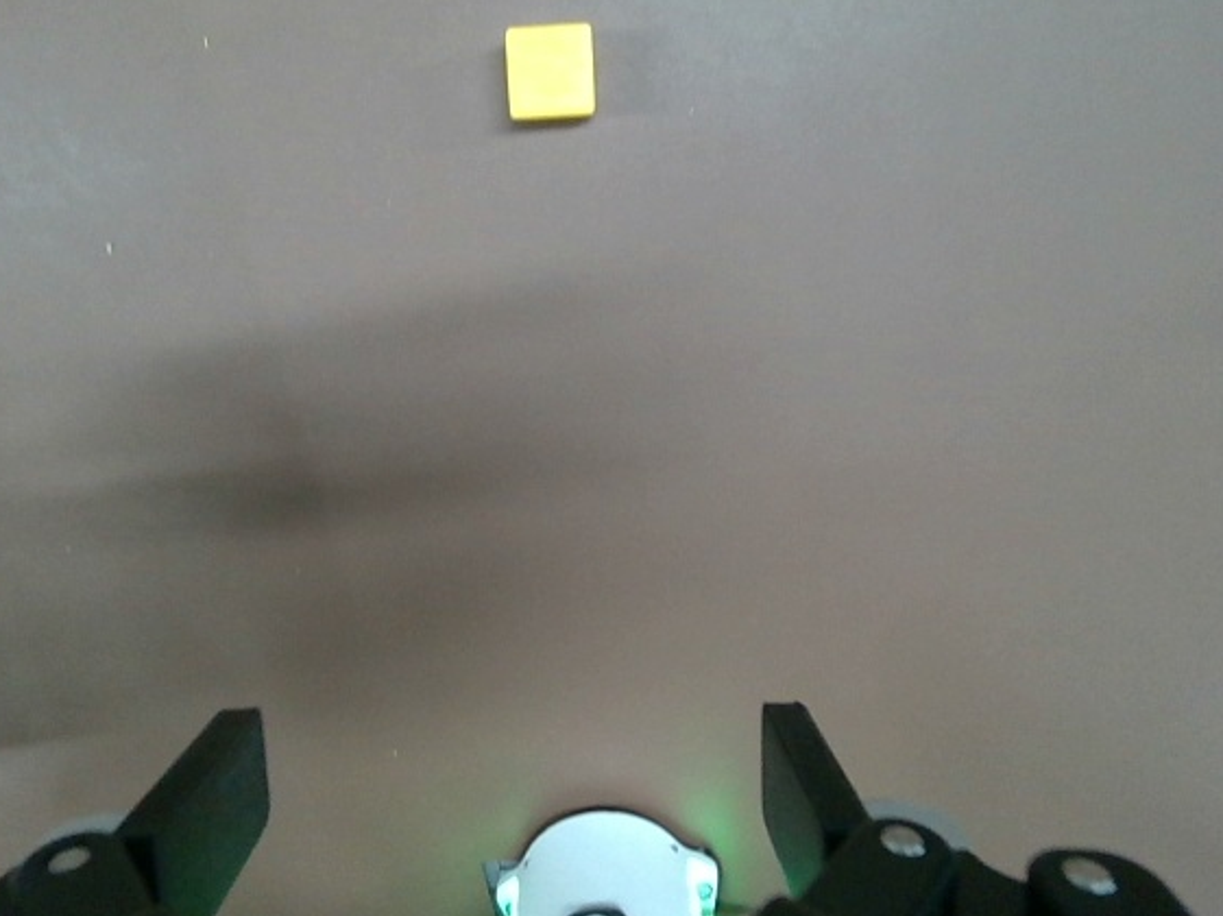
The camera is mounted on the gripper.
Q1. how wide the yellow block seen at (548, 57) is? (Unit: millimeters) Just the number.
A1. 48

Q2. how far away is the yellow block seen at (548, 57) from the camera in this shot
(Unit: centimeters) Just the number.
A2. 48.7

